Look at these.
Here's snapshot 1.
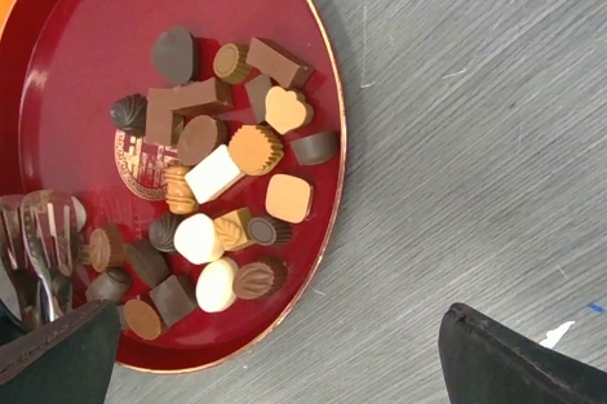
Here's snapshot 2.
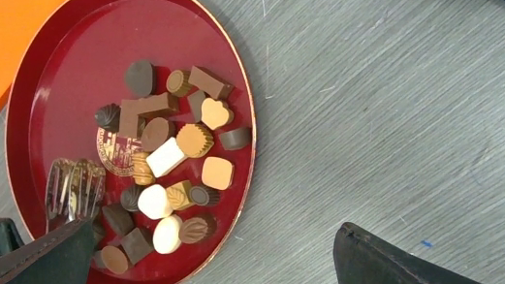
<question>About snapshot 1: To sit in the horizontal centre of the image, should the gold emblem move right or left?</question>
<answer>Right.</answer>
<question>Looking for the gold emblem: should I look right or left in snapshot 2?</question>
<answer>Left.</answer>
